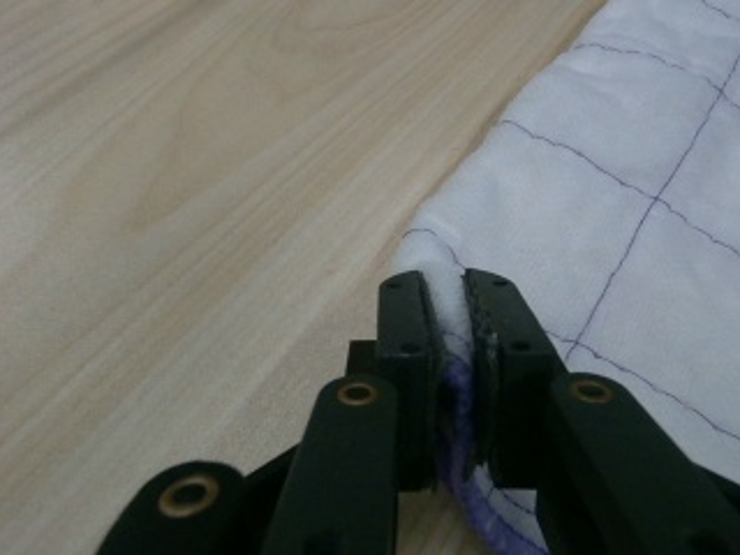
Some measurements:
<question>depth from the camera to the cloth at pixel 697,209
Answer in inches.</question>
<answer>Around 4.8 inches.</answer>
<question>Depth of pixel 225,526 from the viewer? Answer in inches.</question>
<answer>Close to 2.1 inches.</answer>
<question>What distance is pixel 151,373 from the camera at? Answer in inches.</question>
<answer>It's 4.3 inches away.</answer>
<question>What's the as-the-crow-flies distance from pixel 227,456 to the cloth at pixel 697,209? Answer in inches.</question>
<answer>approx 5.0 inches</answer>
